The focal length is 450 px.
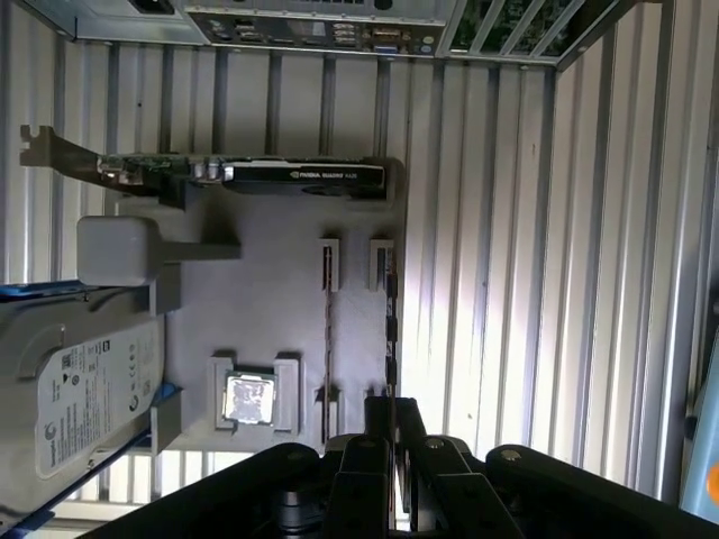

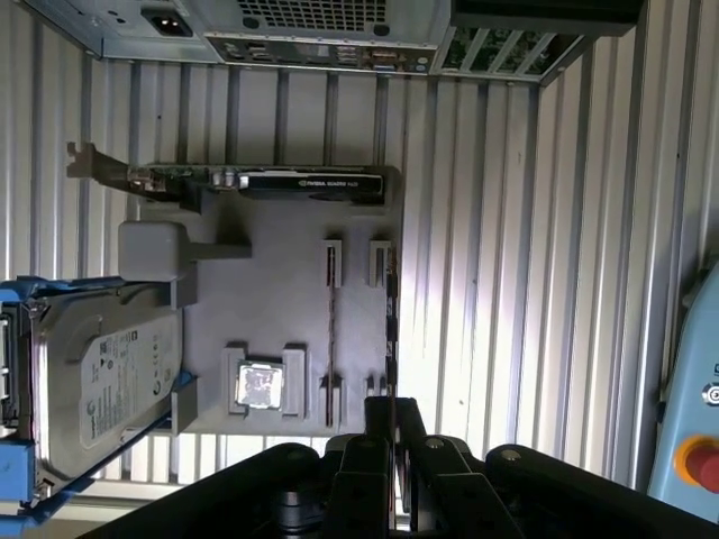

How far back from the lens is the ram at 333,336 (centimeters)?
34.9 centimeters

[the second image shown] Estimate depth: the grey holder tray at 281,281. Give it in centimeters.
34.7 centimeters

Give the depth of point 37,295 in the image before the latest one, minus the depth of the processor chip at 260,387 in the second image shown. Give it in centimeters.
-14.0 centimeters

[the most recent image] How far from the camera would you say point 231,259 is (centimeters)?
34.7 centimeters

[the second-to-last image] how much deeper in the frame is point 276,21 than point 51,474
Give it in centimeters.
5.7 centimeters

